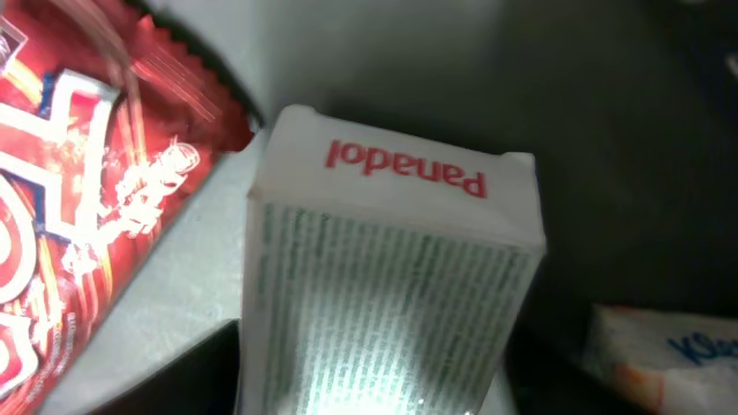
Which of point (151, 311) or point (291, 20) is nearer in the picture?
point (291, 20)

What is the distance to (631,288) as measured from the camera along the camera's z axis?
0.09 meters

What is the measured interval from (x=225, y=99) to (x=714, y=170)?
9.9 centimetres

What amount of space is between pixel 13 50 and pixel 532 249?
0.10 meters

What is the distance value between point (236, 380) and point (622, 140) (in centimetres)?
9.8

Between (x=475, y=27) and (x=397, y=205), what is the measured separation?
0.04 meters

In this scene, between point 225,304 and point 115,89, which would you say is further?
point 225,304

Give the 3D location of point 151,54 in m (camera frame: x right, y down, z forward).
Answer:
(-0.042, -0.029, 0.070)

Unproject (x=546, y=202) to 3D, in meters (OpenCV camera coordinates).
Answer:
(0.037, -0.001, 0.080)

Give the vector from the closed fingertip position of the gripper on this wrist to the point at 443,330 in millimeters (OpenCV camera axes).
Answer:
(14, -12, -28)

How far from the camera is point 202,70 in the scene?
7.4 cm

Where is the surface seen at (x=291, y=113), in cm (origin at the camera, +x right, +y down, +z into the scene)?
(-1.5, -1.7, 6.9)

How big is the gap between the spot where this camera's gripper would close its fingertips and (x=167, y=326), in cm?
5.5

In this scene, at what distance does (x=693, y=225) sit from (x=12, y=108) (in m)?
0.14

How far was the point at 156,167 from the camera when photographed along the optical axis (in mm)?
72

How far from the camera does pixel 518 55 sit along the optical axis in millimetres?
71

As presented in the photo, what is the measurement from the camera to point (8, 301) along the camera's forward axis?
8.1 cm

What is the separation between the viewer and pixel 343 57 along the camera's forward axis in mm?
73

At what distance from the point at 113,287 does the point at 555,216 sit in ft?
0.33

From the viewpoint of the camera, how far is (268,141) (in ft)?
0.27

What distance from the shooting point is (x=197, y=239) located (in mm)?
91

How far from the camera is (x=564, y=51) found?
0.07 metres

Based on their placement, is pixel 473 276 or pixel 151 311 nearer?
pixel 473 276

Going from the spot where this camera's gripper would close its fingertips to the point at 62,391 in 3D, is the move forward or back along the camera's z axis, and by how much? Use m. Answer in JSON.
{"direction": "forward", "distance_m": 0.020}

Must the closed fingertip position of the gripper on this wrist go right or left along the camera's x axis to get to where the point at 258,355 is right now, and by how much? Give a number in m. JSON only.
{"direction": "left", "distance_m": 0.021}
